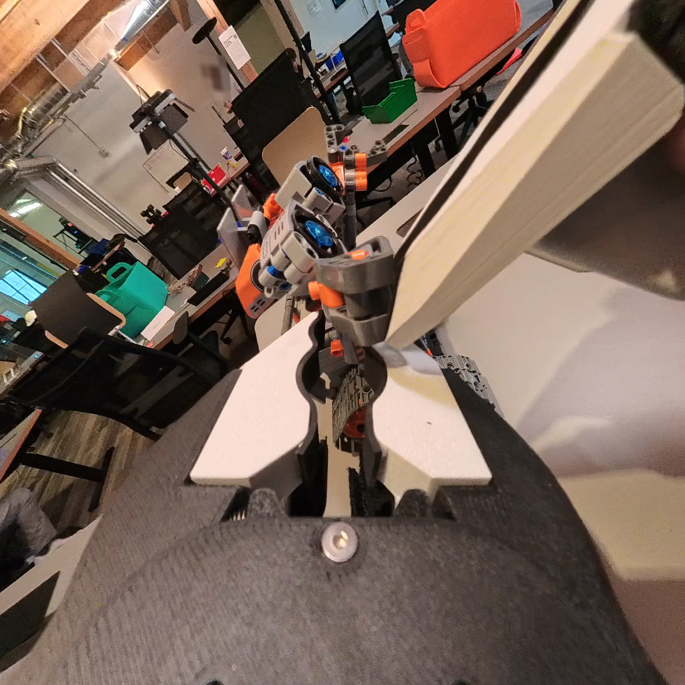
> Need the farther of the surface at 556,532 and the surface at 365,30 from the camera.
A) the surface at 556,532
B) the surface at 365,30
B) the surface at 365,30
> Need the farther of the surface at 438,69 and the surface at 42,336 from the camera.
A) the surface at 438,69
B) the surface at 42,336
B) the surface at 42,336
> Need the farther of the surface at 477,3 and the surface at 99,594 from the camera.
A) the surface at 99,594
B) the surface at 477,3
B) the surface at 477,3
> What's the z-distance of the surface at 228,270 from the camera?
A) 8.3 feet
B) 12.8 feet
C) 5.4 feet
C) 5.4 feet
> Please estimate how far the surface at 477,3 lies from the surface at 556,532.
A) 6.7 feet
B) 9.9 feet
A) 6.7 feet
